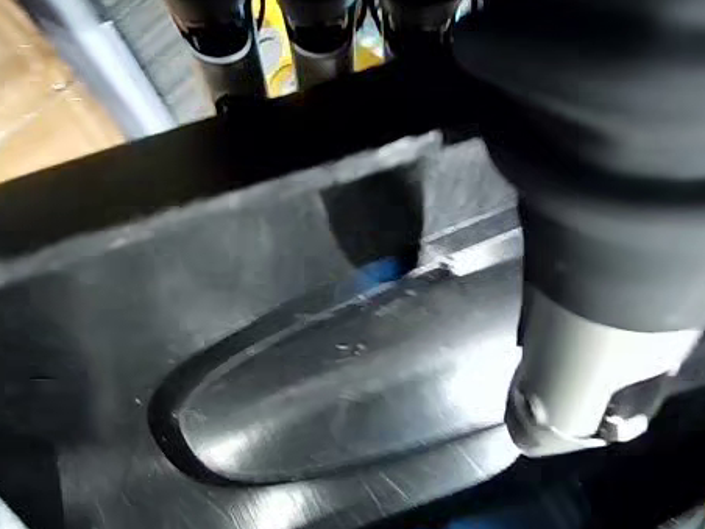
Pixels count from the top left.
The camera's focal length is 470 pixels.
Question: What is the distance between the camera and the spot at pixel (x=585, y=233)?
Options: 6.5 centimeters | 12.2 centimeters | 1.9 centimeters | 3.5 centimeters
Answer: 6.5 centimeters

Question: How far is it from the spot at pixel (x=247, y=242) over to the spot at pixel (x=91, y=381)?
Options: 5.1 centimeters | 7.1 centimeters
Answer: 7.1 centimeters

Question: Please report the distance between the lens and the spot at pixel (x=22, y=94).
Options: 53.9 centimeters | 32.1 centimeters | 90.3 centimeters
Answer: 32.1 centimeters

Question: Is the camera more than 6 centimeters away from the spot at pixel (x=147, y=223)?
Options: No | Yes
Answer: Yes

